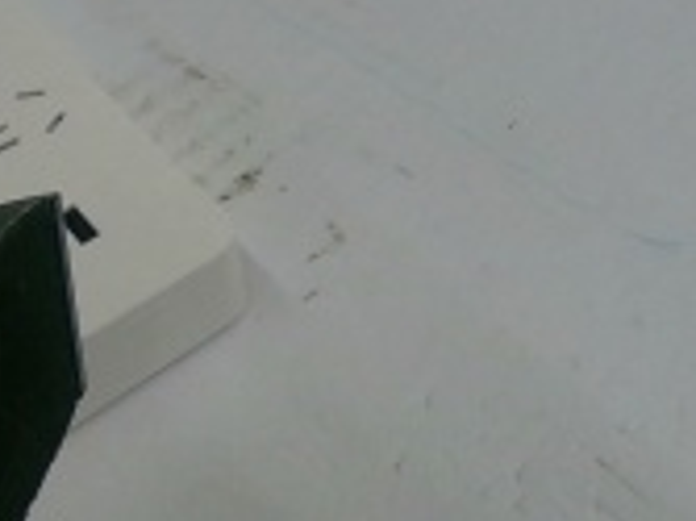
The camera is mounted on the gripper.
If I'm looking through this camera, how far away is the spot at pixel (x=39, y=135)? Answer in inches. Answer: 9 in
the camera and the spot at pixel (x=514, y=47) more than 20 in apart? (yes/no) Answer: no
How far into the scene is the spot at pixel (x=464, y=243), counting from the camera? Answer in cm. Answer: 25 cm
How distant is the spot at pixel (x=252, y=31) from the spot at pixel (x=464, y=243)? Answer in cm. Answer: 11 cm
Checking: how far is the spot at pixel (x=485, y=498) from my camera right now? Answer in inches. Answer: 8 in
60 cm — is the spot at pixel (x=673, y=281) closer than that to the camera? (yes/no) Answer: yes
